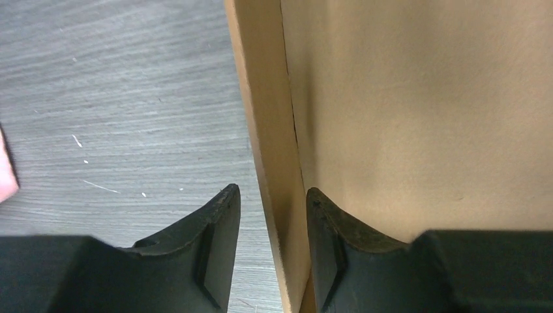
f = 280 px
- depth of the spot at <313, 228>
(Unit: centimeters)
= 11.3
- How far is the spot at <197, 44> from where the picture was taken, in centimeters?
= 16.6
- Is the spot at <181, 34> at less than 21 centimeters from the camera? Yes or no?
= yes
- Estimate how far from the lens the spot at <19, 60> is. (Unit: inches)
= 8.1
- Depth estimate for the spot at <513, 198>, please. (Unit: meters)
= 0.149
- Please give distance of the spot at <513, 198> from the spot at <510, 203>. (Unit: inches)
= 0.1
